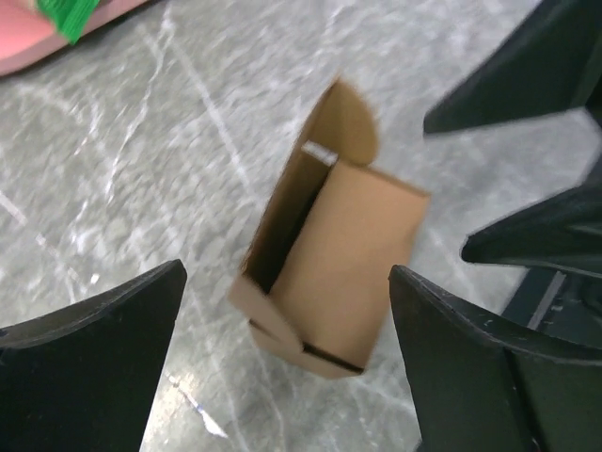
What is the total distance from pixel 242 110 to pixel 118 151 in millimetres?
120

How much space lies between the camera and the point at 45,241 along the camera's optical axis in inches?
11.33

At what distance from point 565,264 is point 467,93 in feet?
0.298

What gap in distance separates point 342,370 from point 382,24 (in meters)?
0.402

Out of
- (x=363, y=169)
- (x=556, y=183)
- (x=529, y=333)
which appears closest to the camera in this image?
(x=529, y=333)

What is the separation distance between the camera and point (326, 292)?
0.188 m

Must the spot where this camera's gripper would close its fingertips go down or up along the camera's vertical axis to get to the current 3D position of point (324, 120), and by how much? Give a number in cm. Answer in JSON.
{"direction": "up", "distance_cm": 7.5}

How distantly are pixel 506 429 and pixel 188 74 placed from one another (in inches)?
15.31

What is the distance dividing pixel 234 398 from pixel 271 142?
8.62 inches

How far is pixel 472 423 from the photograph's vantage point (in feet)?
0.255

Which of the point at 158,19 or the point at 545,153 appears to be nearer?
the point at 545,153

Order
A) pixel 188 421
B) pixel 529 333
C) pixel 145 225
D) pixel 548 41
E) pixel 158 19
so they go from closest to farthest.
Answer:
1. pixel 529 333
2. pixel 548 41
3. pixel 188 421
4. pixel 145 225
5. pixel 158 19

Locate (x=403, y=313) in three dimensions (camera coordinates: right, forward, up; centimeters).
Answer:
(3.7, 13.1, -3.0)

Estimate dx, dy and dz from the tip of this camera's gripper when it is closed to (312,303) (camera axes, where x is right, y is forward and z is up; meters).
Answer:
(0.012, 0.036, -0.020)

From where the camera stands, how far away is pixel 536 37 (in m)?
0.154

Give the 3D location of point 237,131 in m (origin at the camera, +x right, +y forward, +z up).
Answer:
(-0.059, 0.347, 0.091)

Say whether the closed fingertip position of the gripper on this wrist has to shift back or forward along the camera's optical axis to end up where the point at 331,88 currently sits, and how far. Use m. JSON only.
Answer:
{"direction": "forward", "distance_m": 0.028}

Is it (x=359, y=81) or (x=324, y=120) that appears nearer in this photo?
(x=324, y=120)

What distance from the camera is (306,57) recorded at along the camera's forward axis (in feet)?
1.292

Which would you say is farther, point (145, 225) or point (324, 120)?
point (145, 225)

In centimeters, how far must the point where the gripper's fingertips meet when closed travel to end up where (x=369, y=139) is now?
9.6

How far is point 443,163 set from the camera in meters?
0.353

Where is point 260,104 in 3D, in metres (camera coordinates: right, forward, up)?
(-0.039, 0.362, 0.121)

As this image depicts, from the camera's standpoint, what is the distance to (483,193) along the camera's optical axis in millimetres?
344

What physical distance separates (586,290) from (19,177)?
489 millimetres

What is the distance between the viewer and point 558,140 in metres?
0.379

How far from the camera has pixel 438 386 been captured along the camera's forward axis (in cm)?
9.6
